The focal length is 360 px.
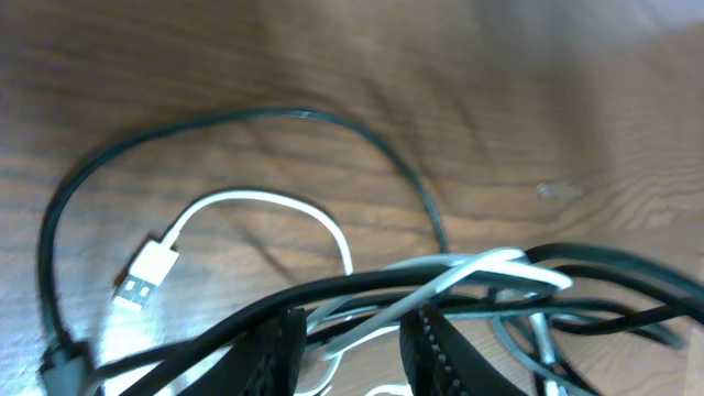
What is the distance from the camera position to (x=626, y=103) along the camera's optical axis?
39.8 centimetres

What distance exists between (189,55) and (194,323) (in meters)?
0.122

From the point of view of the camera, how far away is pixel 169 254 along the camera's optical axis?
157mm

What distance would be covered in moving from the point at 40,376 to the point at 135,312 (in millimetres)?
37

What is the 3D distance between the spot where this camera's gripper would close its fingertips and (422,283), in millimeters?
24

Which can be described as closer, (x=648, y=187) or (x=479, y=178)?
(x=479, y=178)

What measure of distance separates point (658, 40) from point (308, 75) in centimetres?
47.9

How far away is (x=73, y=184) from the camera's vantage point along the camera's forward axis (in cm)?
13.6

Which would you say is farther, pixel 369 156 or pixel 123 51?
pixel 369 156

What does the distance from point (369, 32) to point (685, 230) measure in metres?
0.651

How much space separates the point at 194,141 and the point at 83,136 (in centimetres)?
4.0

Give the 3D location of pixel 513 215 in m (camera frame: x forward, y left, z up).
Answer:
(0.298, -0.133, -0.014)

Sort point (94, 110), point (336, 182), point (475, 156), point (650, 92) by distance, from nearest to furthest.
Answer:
point (94, 110) → point (336, 182) → point (475, 156) → point (650, 92)

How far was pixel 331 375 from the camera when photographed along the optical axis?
212 millimetres

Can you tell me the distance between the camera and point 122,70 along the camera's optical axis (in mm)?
142

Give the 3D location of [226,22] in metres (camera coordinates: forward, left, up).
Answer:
(0.161, 0.058, 0.080)

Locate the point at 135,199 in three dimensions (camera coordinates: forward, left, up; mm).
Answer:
(149, 92, 0)

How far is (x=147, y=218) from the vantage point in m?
0.152

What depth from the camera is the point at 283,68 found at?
178 mm

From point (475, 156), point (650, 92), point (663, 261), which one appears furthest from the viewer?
point (663, 261)

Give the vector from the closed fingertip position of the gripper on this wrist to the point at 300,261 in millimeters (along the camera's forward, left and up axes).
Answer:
(99, 28, 0)

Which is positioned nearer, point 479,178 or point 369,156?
point 369,156

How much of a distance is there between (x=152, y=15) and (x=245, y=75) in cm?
4.3

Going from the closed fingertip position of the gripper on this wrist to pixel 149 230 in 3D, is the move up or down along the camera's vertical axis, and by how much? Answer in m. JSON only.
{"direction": "up", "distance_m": 0.020}

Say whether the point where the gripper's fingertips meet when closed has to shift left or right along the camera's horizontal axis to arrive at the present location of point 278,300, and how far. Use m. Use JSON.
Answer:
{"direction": "left", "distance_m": 0.018}

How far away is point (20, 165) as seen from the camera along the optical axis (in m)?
0.128

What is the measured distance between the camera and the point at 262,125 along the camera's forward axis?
0.175 meters
